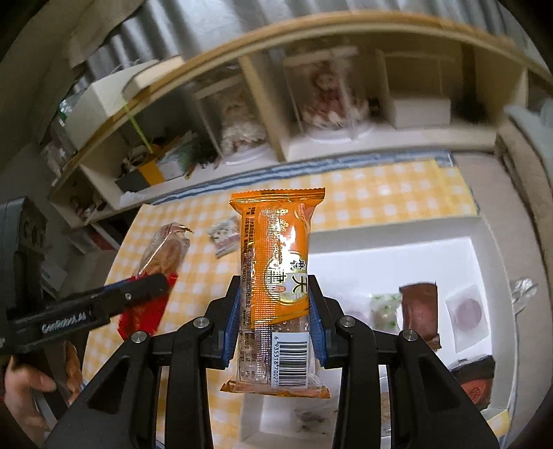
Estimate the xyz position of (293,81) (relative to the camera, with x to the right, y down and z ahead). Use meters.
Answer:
(0.048, -0.332, 0.408)

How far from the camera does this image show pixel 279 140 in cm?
40.8

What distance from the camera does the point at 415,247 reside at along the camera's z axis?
24.0 cm

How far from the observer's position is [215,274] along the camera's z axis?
326 mm

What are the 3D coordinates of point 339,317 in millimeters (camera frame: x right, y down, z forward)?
(28, 38, 79)

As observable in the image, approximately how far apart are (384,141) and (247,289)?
43.3 cm

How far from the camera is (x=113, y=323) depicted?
311 mm

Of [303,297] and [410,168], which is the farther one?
[410,168]

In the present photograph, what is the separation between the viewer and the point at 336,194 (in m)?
0.34

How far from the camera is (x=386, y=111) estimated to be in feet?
1.35

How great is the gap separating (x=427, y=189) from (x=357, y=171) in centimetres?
12.7

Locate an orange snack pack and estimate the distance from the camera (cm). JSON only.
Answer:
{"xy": [277, 273], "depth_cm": 10.1}

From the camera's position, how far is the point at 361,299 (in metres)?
0.23

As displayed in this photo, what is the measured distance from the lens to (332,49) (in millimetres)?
290

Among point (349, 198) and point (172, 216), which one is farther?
point (172, 216)

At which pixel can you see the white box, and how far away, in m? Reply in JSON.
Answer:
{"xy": [380, 242], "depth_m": 0.252}

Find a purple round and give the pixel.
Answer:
(468, 311)

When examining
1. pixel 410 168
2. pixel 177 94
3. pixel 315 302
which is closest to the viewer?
pixel 315 302

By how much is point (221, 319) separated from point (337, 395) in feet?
0.64

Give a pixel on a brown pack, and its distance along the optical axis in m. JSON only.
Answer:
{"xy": [420, 311], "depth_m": 0.185}

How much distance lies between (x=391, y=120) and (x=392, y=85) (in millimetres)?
91
